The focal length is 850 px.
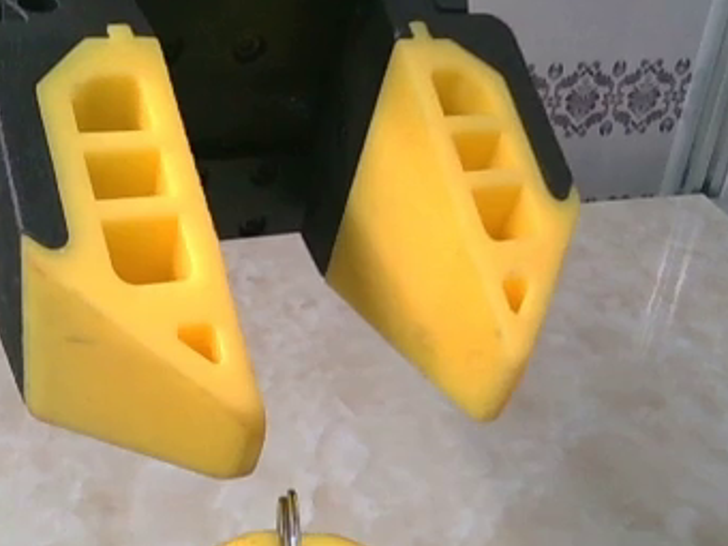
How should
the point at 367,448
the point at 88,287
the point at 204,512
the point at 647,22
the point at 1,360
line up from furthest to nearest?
the point at 647,22 → the point at 1,360 → the point at 367,448 → the point at 204,512 → the point at 88,287

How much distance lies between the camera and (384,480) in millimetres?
461

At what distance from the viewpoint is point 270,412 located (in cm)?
50.0

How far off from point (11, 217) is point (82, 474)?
37.4cm

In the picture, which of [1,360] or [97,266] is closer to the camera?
[97,266]

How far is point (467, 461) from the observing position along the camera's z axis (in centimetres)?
47.7

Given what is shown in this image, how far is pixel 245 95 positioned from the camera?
6.52 inches

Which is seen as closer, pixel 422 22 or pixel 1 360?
pixel 422 22

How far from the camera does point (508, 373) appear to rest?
0.126 meters

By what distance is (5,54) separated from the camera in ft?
0.375

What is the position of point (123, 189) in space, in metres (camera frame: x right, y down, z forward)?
(-0.034, -0.012, 0.118)

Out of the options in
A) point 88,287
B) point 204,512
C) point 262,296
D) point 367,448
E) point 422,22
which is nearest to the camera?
point 88,287

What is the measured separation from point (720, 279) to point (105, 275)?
62.0cm

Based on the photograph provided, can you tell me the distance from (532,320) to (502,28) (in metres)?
0.059

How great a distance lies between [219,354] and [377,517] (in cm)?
35.2

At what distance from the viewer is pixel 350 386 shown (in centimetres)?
52.3

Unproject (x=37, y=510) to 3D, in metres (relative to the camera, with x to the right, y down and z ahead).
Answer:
(-0.169, 0.123, 0.424)

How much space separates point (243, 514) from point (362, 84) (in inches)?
12.76

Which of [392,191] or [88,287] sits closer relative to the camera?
[88,287]

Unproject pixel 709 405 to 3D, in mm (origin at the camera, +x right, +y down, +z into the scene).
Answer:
(208, 80, 529)

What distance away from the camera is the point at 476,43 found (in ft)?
0.501

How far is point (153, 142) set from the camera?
0.117m

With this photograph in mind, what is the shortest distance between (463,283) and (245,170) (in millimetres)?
64
